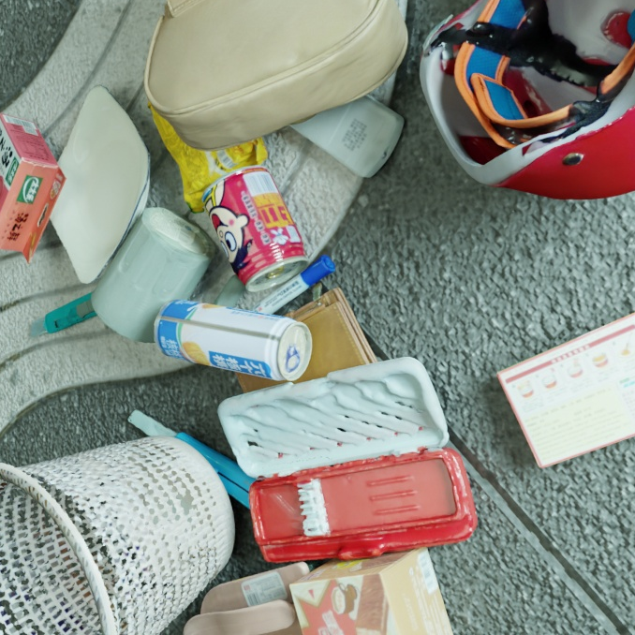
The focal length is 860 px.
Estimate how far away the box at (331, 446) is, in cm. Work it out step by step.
Endpoints: (251, 514), (463, 462)
Real span ≈ 18.2 cm
Span in pixels = sqrt((463 - 251)^2 + (514 - 462)^2) = 218 px
Depth = focal length * real span / span in pixels = 860 * 18.2 / 218 = 71.8 cm
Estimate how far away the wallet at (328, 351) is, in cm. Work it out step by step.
Endpoints: (238, 382), (358, 322)
Real span ≈ 11.7 cm
Span in pixels = sqrt((358 - 238)^2 + (382 - 322)^2) = 134 px
Depth = focal length * real span / span in pixels = 860 * 11.7 / 134 = 75.1 cm
